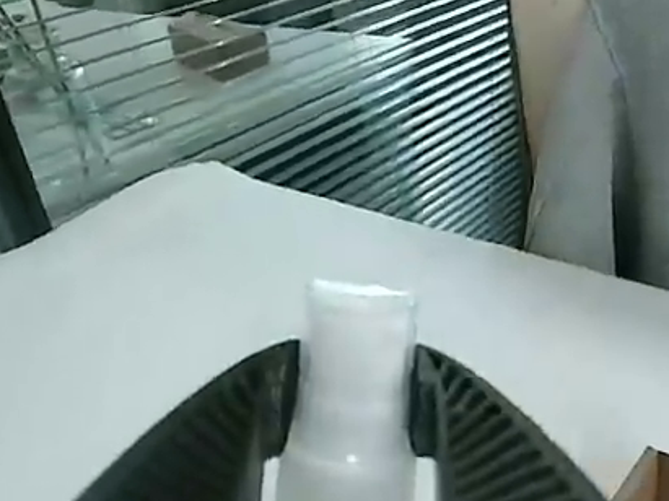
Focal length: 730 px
Q1. What is the depth value of the surface at (x=446, y=298)?
A1. 0.482 metres

Q2. Depth of the surface at (x=41, y=246) from the viewer?
A2. 0.621 metres

Q3. Which is the more distant of the surface at (x=463, y=251) and the surface at (x=648, y=34)?
A3. the surface at (x=463, y=251)

Q4. So how far away from us is the surface at (x=83, y=313) in this picture?
A4. 0.529 metres

Q5. How far away from the viewer does the surface at (x=380, y=254) sit?
A5. 0.539 metres

Q6. Judge whether the surface at (x=230, y=272) lies more than 0.9 metres away from the camera. (Y/N)
A6. N

